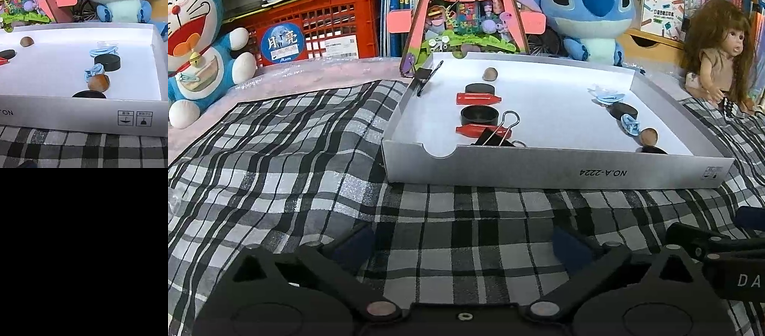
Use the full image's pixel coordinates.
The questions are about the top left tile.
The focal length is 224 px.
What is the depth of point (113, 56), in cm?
27.6
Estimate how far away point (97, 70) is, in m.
0.246
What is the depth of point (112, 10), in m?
0.354
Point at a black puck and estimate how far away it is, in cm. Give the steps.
Location: (107, 62)
Edges: (94, 62), (120, 62)
Apparent span = 120 − 94 = 26 px
Physical span ≈ 3.2 cm
Distance = focal length × physical span ÷ apparent span = 224 × 3.2 ÷ 26 = 27.6 cm
